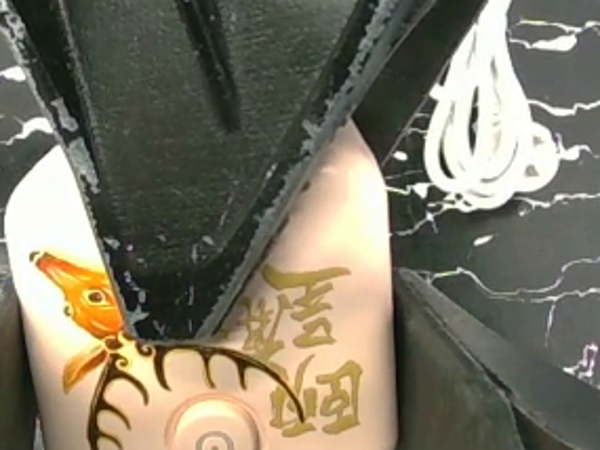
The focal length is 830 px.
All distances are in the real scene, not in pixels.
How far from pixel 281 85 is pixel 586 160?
0.386 m

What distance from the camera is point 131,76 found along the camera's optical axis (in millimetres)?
99

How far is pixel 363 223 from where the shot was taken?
0.395 ft

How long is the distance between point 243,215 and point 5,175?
324mm

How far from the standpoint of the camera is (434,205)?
1.397 ft

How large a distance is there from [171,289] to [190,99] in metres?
0.027

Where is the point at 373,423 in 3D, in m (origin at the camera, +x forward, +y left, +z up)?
(0.081, -0.007, -0.019)

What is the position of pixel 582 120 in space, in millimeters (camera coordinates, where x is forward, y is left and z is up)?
(458, -152, 57)

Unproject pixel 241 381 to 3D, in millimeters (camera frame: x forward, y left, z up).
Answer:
(121, 9, -23)

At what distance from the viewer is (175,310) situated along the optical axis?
112 mm

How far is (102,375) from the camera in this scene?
94mm

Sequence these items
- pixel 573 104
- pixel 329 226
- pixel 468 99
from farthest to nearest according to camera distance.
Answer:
1. pixel 573 104
2. pixel 468 99
3. pixel 329 226

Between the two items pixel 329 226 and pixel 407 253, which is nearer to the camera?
pixel 329 226

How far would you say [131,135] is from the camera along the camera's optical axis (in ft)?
0.338

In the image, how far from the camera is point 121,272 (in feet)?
0.368

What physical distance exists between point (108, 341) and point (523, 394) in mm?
50

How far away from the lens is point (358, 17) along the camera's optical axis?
8.8 centimetres

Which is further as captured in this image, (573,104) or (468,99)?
(573,104)

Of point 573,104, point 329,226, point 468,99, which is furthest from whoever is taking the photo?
point 573,104

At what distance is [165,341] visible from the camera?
0.115m

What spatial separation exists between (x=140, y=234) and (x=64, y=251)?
1.7 centimetres

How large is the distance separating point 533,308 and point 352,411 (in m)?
0.347

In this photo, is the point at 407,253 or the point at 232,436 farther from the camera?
the point at 407,253
